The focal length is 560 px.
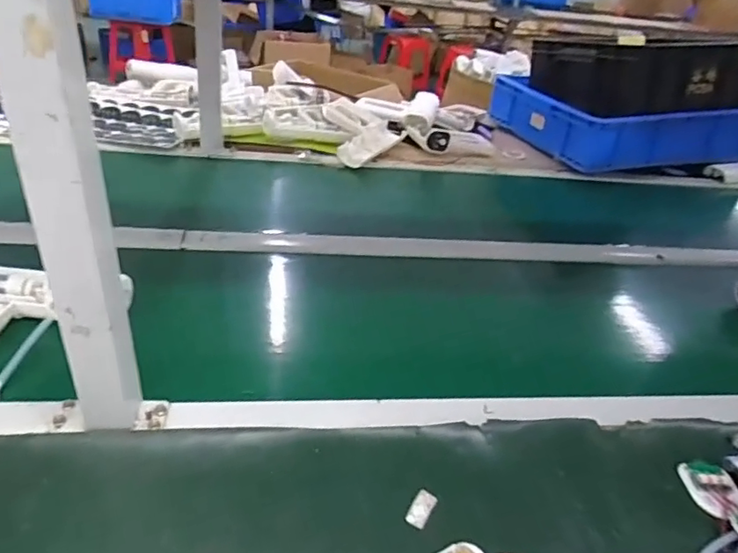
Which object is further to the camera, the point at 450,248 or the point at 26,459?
the point at 450,248

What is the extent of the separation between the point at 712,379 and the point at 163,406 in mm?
1049

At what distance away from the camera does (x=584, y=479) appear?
524 millimetres

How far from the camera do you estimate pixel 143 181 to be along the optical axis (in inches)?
43.70

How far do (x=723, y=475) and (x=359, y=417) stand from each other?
1.177ft

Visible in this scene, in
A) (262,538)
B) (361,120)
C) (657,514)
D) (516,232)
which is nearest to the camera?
(262,538)

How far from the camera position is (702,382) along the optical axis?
1.157 meters

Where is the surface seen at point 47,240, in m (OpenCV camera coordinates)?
(-0.232, -0.026, 0.397)

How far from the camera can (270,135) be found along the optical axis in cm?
115.2

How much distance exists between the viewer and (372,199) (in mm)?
1177

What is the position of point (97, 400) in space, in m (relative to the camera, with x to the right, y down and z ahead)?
(-0.237, 0.108, 0.482)

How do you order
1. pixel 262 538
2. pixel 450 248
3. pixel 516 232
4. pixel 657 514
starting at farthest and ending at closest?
pixel 516 232, pixel 450 248, pixel 657 514, pixel 262 538

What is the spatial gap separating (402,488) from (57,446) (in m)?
0.308

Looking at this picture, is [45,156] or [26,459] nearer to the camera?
[45,156]

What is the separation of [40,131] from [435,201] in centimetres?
97.5

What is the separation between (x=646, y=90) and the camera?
4.070ft

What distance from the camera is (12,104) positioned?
342mm

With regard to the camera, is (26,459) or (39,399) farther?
(39,399)

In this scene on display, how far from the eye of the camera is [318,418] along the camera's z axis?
561mm

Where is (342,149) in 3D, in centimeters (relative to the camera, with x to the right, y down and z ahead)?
(-5.5, -26.6, 115.0)

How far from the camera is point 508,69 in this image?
245.0 cm

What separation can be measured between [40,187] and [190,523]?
280 mm

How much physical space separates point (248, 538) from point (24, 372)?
298 millimetres
